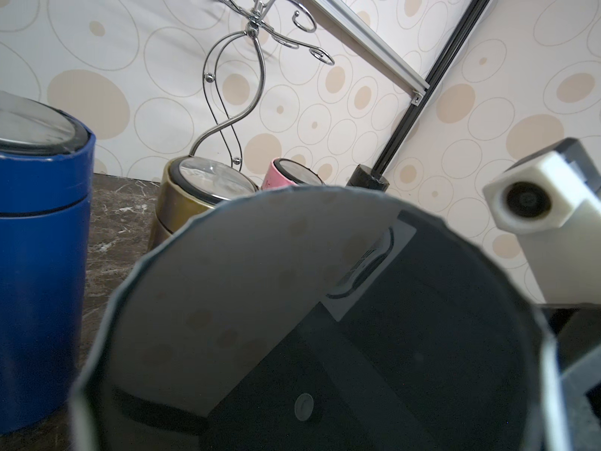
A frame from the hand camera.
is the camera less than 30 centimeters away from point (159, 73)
Nope
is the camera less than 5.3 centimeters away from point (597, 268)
Nope
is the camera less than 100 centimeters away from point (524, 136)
Yep
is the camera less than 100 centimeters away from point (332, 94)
Yep
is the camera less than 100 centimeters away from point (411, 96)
Yep
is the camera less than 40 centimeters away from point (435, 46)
Nope
